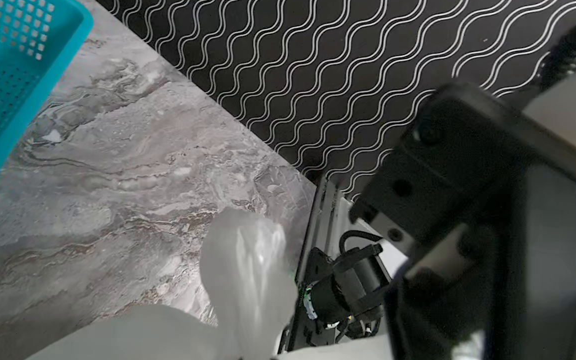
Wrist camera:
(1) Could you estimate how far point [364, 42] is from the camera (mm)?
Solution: 592mm.
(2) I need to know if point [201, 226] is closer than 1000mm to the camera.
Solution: Yes.
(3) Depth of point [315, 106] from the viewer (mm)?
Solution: 672mm.
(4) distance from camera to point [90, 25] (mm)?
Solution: 413mm.
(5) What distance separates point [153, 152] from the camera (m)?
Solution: 0.498m.
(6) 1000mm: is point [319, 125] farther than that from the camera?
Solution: No.
